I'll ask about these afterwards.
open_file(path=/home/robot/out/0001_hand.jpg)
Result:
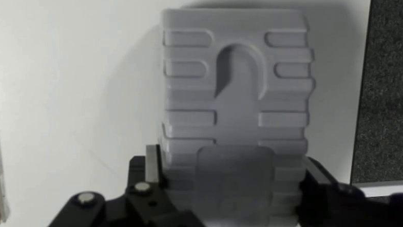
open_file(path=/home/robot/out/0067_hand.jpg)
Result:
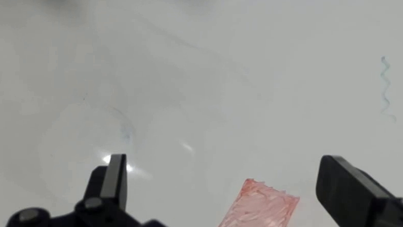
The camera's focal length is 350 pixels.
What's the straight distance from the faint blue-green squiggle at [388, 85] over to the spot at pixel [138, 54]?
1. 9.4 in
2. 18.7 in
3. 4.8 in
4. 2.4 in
1
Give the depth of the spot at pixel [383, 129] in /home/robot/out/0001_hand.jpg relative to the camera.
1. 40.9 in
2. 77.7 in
1
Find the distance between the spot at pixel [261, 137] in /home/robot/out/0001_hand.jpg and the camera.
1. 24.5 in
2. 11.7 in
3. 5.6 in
3
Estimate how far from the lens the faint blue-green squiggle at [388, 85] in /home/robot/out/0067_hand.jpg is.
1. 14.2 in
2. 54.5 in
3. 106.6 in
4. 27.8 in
1
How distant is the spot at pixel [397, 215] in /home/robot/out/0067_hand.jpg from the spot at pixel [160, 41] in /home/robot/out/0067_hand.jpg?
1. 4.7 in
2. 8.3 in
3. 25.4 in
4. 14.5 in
2
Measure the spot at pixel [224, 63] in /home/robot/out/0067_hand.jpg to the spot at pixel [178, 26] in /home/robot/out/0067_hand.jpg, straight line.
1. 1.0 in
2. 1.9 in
2
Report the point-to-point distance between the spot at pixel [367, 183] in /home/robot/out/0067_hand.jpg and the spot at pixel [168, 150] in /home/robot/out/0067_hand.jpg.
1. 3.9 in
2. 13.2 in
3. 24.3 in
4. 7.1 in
4
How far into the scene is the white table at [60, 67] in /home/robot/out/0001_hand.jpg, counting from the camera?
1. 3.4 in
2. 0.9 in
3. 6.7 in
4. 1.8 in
3
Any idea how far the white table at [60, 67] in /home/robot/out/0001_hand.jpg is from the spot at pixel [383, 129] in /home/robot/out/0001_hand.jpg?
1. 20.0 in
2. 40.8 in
2
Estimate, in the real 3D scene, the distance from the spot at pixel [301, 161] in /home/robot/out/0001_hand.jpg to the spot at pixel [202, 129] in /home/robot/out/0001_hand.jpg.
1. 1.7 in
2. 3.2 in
1
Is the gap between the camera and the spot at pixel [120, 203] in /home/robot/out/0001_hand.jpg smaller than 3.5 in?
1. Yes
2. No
2
